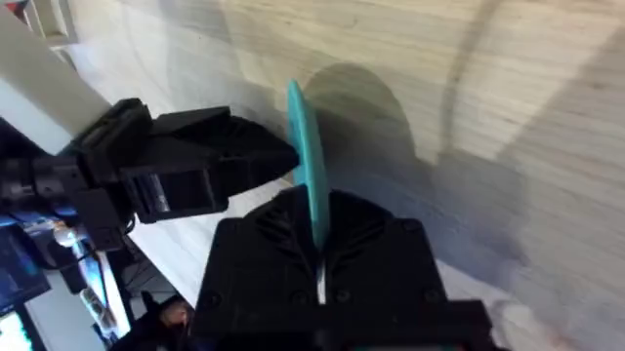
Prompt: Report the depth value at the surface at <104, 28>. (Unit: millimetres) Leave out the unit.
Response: 416

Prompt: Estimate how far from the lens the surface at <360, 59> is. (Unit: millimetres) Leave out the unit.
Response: 194

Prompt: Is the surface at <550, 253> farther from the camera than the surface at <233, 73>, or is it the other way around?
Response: surface at <233, 73>

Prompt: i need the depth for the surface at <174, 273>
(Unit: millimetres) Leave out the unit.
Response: 575

